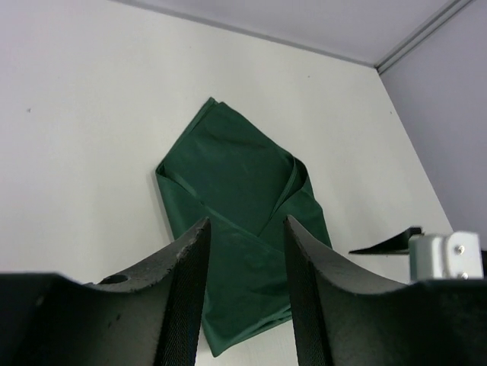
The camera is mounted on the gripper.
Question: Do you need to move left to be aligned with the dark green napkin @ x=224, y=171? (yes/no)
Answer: Yes.

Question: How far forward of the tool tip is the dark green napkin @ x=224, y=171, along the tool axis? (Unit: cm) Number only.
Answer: 19.8

